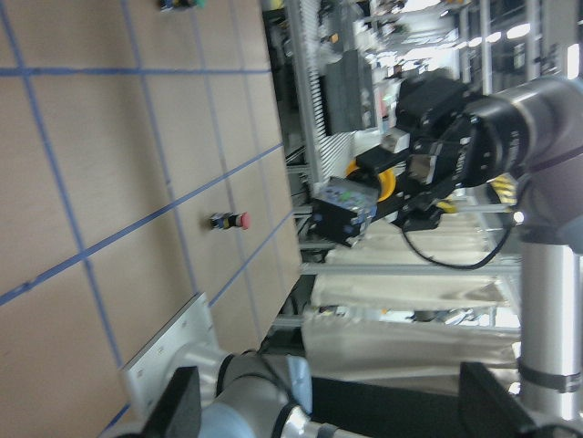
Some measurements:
Input: Pick the farther one: the yellow button near (244, 221) or the surface at (132, 413).
[A] the surface at (132, 413) [B] the yellow button near (244, 221)
Output: B
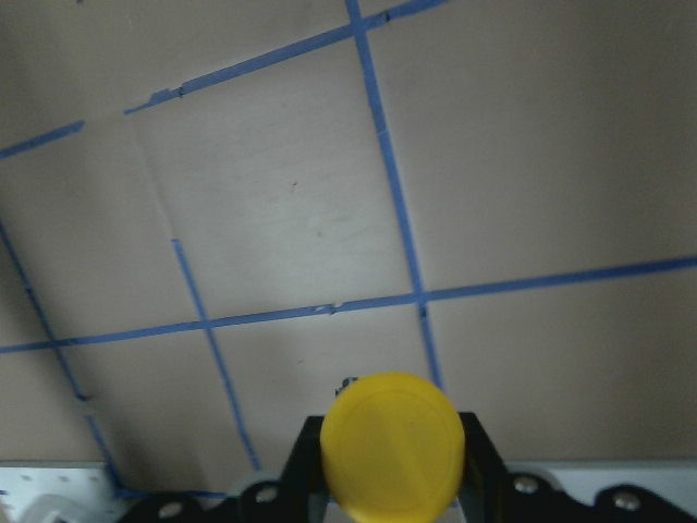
Input: Pick the farther one: the yellow cap near (391, 442) or the surface at (153, 397).
[A] the yellow cap near (391, 442) [B] the surface at (153, 397)
Output: B
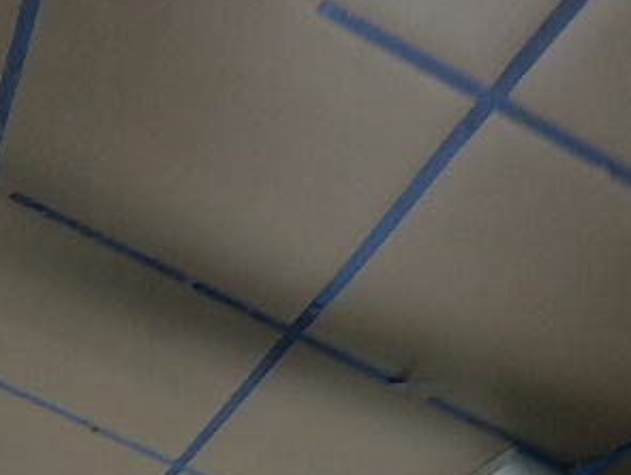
Input: Pick the farther one: the surface at (20, 86) or the surface at (546, 450).
[A] the surface at (20, 86) [B] the surface at (546, 450)
Output: B
